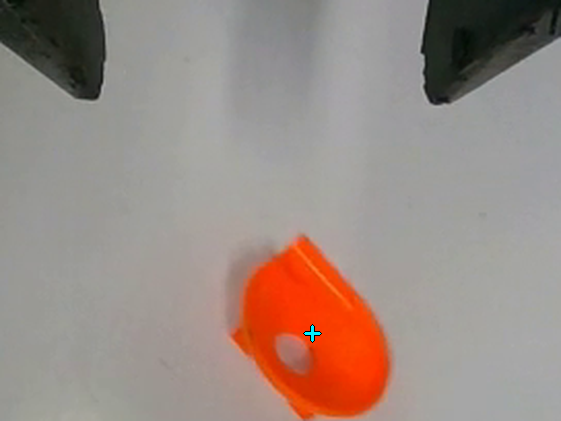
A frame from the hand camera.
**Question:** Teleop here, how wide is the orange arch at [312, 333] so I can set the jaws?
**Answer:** Close to 5 cm.

